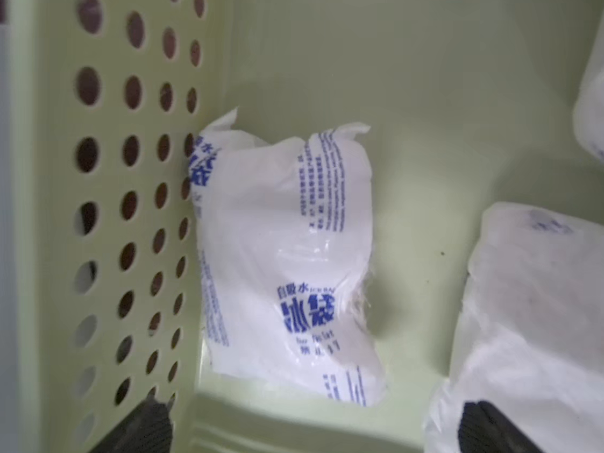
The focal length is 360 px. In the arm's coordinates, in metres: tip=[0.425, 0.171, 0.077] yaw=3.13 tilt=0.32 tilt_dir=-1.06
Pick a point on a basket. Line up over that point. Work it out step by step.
Basket: pixel (133, 163)
Spot straight below the gripper: (329, 353)
Offset right in the image ~ -0.057 m
Offset up in the image ~ 0.059 m
Image right, in the arm's axes = (cos(yaw), sin(yaw)) = (cos(3.13), sin(3.13)) = (-1.000, 0.012)
Image up, in the arm's axes = (-sin(yaw), cos(yaw)) = (-0.012, -1.000)
Move = offset right * image right + offset up * image up = -0.057 * (-1.000, 0.012) + 0.059 * (-0.012, -1.000) = (0.056, -0.060) m
Target = tip + move = (0.425, 0.171) + (0.056, -0.060) = (0.481, 0.111) m
Distance to move = sqrt(0.056**2 + (-0.060)**2) = 0.082 m
Lined up before moving (within 0.02 m)? 0.082 >= 0.02, so no
